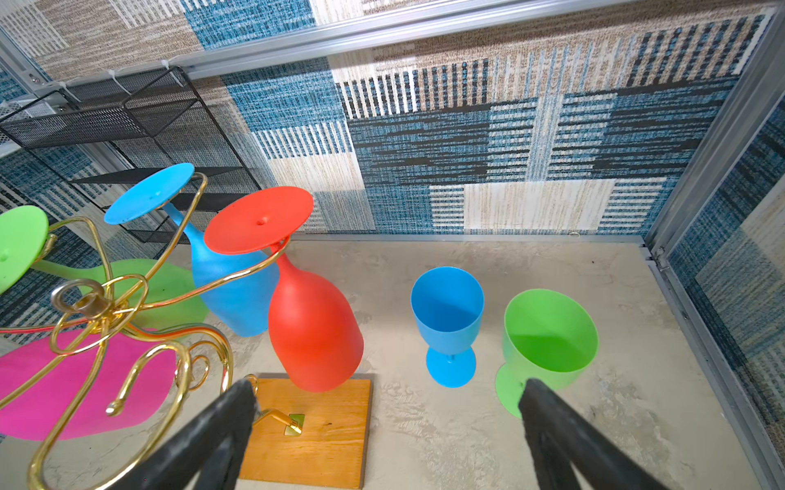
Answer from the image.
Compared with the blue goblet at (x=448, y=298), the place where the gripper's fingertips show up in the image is lower.
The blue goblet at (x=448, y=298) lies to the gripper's right.
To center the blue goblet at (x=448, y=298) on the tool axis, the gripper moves 0.084 m to the right and 0.142 m down.
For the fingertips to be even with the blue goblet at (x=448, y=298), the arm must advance 0.235 m.
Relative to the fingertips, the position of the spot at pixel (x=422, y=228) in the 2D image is higher.
